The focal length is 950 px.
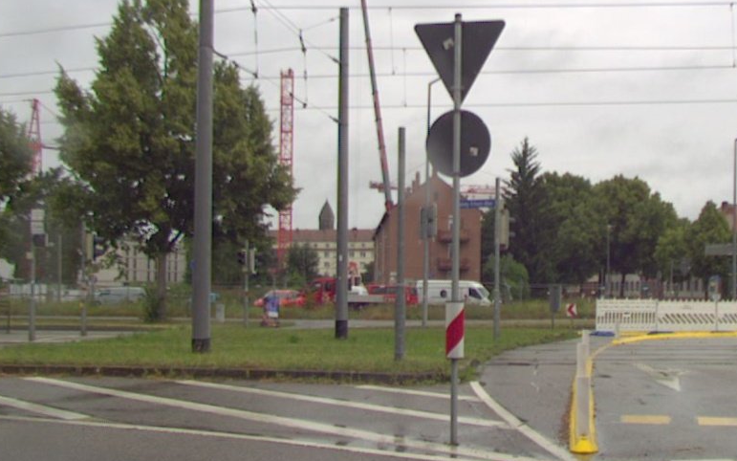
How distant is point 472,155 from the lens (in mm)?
8390

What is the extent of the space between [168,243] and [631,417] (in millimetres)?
35217

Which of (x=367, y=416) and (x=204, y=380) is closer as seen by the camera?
(x=367, y=416)

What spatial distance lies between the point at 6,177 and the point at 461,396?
127ft

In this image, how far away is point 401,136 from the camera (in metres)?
14.3

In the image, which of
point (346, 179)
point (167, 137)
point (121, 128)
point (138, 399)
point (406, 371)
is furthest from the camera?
point (167, 137)

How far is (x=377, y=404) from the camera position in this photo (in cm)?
1072

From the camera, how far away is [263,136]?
40823 millimetres

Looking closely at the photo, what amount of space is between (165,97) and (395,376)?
95.8 ft

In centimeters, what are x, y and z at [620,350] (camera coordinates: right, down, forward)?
(559, 257, 2062)

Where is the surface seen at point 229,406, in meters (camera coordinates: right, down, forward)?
(-1.57, 1.96, 11.04)

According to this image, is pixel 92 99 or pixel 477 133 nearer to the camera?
pixel 477 133

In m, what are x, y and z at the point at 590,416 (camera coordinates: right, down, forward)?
(2.15, 1.75, 9.02)

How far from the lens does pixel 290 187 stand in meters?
45.1

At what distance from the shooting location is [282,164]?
42.4 m

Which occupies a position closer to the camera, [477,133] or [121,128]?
[477,133]

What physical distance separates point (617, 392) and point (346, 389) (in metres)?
3.48

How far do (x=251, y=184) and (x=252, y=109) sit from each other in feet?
16.2

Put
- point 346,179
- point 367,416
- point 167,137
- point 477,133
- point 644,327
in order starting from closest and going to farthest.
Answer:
point 477,133 < point 367,416 < point 346,179 < point 644,327 < point 167,137

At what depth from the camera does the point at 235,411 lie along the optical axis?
10465mm

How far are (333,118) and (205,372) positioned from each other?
12022mm

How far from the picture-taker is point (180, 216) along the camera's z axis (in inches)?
1693

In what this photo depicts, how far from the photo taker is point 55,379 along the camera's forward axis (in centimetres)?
1438
